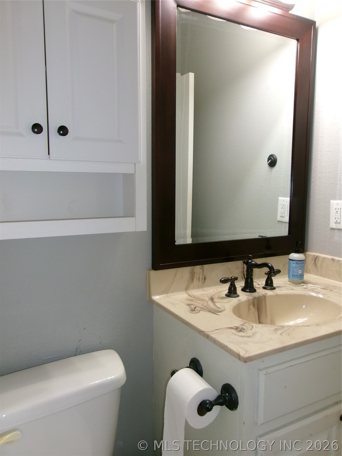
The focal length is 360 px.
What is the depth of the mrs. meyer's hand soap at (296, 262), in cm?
157.0
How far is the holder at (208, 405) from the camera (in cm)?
99.0
